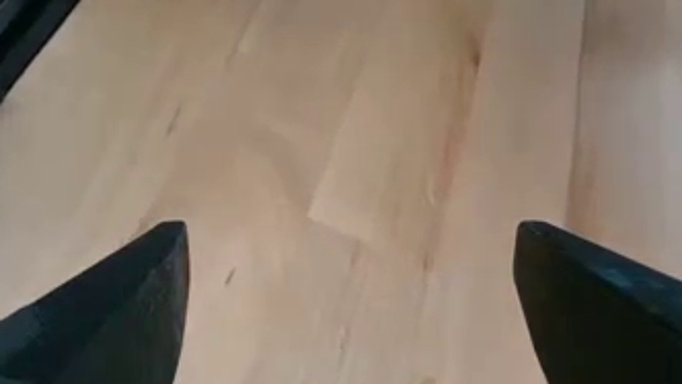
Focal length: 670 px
I need to know which is nearer the camera, the spot at pixel (x=333, y=109) or the spot at pixel (x=327, y=321). -> The spot at pixel (x=327, y=321).
I need to know which is nearer the camera, the spot at pixel (x=555, y=311) or the spot at pixel (x=7, y=339). -> The spot at pixel (x=7, y=339).
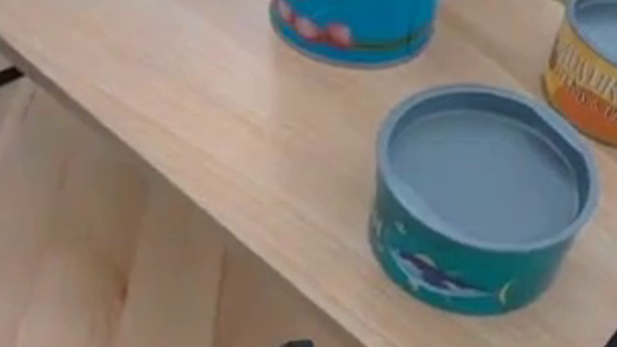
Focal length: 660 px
I need to know which is nearer the camera, the spot at pixel (x=430, y=199) or the spot at pixel (x=452, y=41). -> The spot at pixel (x=430, y=199).
I need to know which is nearer the camera, the spot at pixel (x=452, y=117) or the spot at pixel (x=92, y=145). -> The spot at pixel (x=452, y=117).
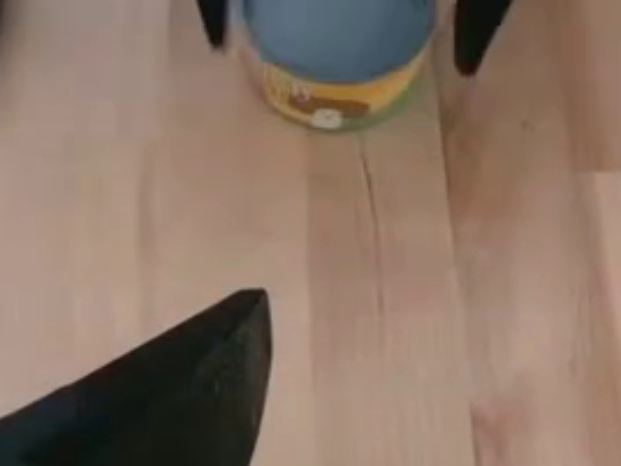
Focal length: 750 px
I need to know which is nearer the camera, the spot at pixel (x=541, y=439) or the spot at pixel (x=63, y=425). -> The spot at pixel (x=63, y=425).
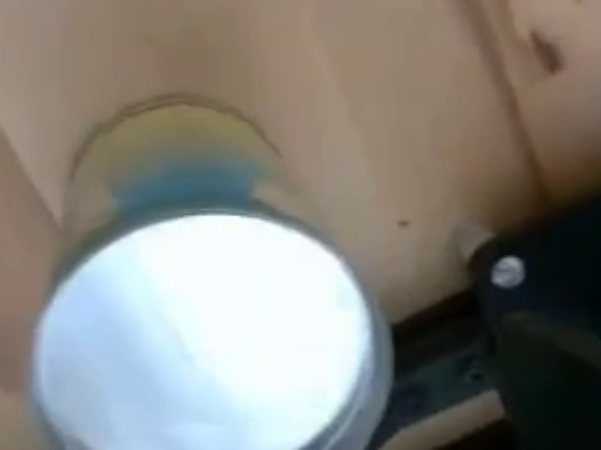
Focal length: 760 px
I need to know which is nearer the camera, the spot at pixel (x=355, y=188) or the spot at pixel (x=181, y=118). -> The spot at pixel (x=181, y=118).
